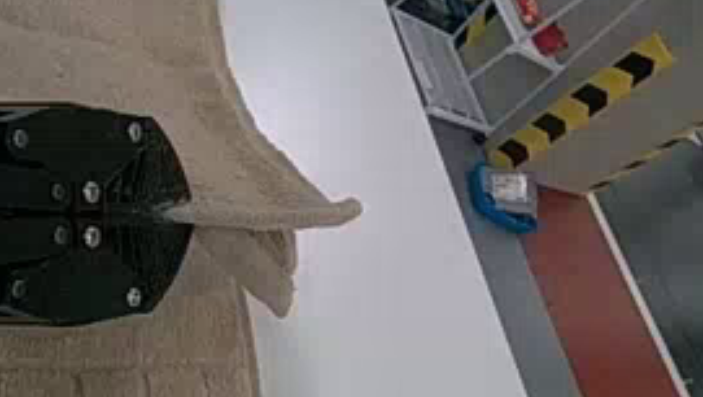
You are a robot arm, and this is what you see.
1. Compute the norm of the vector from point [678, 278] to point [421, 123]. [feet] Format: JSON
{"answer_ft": 11.2}
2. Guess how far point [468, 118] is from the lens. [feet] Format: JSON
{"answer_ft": 7.8}
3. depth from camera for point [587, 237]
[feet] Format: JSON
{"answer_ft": 9.1}
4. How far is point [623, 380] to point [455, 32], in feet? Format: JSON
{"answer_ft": 5.7}
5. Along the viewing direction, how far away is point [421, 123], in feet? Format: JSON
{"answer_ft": 1.8}
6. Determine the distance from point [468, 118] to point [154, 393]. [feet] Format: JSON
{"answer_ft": 7.3}
